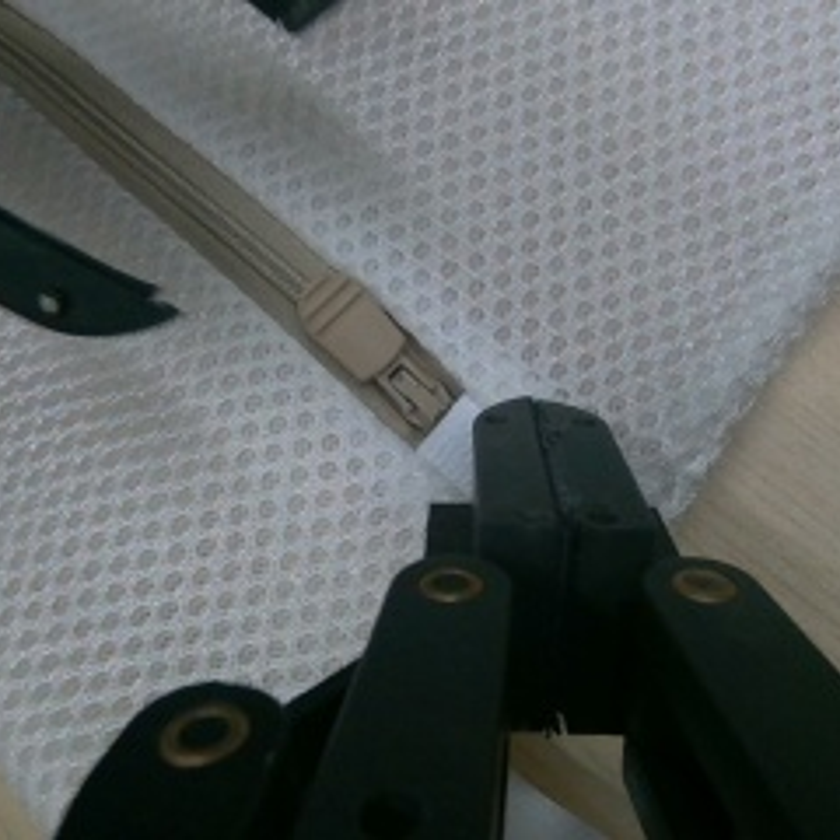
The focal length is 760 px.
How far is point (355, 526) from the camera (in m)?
0.107
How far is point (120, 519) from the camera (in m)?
0.115
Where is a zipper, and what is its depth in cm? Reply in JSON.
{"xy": [327, 309], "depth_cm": 12.2}
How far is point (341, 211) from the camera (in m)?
0.128
